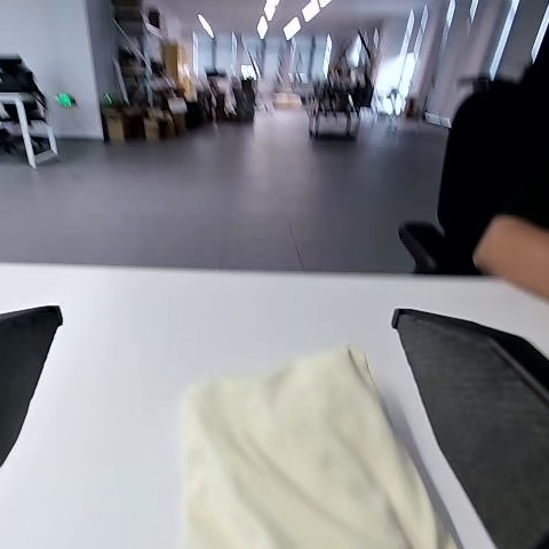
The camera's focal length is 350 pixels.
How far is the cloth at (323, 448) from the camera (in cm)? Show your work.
Physical size ≈ 16.1 cm
Opposite edges: (183, 448), (403, 448)
Size in the image = 403 − 183 = 220 px
Depth = focal length × physical size ÷ size in the image = 350 × 16.1 ÷ 220 = 25.6 cm
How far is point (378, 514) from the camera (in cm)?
21.7
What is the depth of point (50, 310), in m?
0.096
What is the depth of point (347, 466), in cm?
24.4
